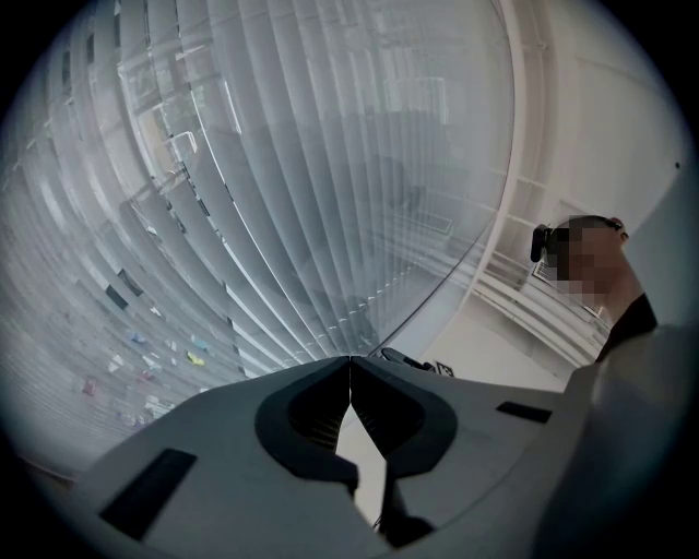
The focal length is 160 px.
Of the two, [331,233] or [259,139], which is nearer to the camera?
[259,139]

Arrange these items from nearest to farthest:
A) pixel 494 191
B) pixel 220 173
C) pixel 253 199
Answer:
pixel 220 173 < pixel 253 199 < pixel 494 191

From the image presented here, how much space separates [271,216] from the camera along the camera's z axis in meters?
0.121

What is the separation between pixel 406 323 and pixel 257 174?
45.7 cm

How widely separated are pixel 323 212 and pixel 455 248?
46.3 cm

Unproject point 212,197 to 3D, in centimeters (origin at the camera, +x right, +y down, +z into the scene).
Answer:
(-9.5, -5.7, 8.8)

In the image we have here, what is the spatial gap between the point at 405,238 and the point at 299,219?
0.584 ft

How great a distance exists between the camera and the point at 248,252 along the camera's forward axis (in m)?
0.125

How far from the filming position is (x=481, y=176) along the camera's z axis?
368 millimetres

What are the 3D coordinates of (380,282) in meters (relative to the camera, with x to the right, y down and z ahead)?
(0.051, 0.005, 0.268)

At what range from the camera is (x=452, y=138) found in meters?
0.208

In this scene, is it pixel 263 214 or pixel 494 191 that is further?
pixel 494 191

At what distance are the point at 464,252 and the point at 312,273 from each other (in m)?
0.623

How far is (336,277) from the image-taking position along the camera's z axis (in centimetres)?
20.3

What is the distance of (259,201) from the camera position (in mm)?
110

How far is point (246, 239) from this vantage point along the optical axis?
0.118 m

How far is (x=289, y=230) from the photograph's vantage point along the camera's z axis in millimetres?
138
